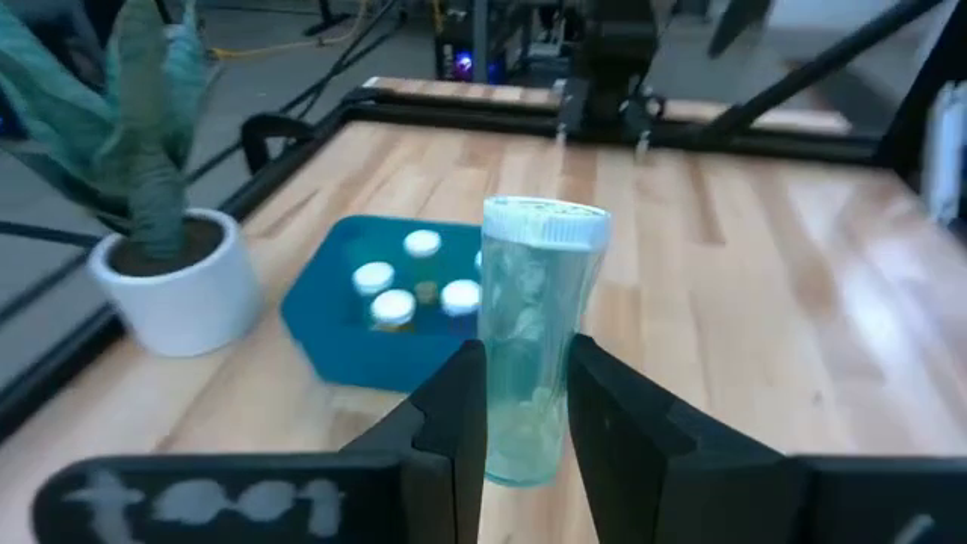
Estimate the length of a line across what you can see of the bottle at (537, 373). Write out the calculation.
Real size ≈ 6.6 cm
Edges: (530, 486), (548, 200)
Size in pixels = √((548 - 530)² + (486 - 200)²) = 287 px
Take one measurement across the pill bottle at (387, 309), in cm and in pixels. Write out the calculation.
Real size ≈ 2.9 cm
Edges: (370, 309), (414, 309)
Size in pixels = 414 - 370 = 44 px
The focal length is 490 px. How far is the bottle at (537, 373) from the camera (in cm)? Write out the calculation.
Depth = focal length · real size / size in pixels = 490 · 6.6 / 287 = 11.3 cm
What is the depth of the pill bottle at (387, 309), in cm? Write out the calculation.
Depth = focal length · real size / size in pixels = 490 · 2.9 / 44 = 32.3 cm
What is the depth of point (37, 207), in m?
2.239
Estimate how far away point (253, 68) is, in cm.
380.9
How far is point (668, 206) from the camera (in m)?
0.552
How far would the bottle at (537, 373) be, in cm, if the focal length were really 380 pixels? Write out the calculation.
Depth = focal length · real size / size in pixels = 380 · 6.6 / 287 = 8.7 cm
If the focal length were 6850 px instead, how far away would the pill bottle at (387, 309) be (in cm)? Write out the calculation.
Depth = focal length · real size / size in pixels = 6850 · 2.9 / 44 = 451.5 cm
